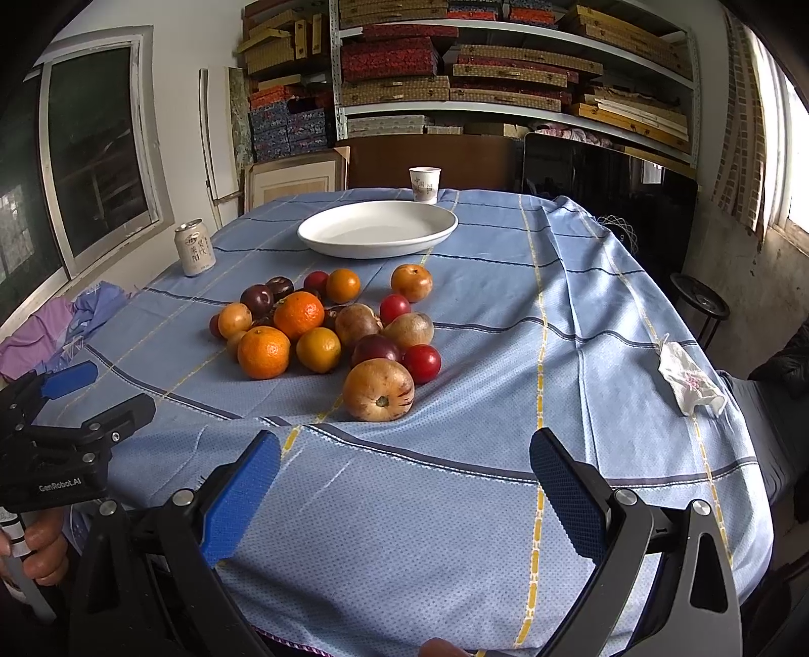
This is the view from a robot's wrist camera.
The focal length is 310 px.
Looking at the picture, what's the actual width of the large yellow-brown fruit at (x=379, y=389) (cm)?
The true width of the large yellow-brown fruit at (x=379, y=389) is 4.7 cm.

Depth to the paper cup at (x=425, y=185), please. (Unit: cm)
The paper cup at (x=425, y=185) has a depth from the camera of 64.0 cm.

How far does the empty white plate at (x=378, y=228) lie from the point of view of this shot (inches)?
The empty white plate at (x=378, y=228) appears at a camera distance of 21.0 in.

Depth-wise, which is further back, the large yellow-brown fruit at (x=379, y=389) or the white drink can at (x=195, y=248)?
When the large yellow-brown fruit at (x=379, y=389) and the white drink can at (x=195, y=248) are compared by camera distance, the farther is the white drink can.

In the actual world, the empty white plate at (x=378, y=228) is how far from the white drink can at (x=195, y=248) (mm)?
The distance separating the empty white plate at (x=378, y=228) and the white drink can at (x=195, y=248) is roughly 330 mm.

